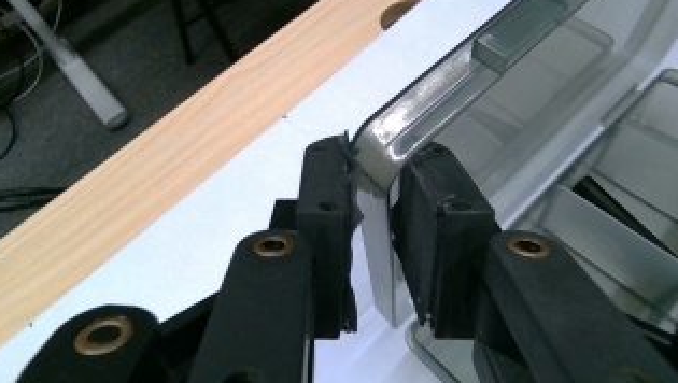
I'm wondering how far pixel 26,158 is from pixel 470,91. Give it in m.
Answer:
Pixel 470,91 and pixel 26,158 sit about 1.518 meters from each other.
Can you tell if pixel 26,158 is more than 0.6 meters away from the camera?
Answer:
Yes
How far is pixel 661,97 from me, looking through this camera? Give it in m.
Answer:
Pixel 661,97 appears at a camera distance of 0.246 meters.
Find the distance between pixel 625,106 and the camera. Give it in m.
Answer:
Measured from the camera, pixel 625,106 is 0.230 meters away.
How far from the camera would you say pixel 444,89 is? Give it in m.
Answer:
Judging by eye, pixel 444,89 is 0.096 meters from the camera.
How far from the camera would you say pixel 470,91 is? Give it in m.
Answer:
Pixel 470,91 has a depth from the camera of 0.096 meters.
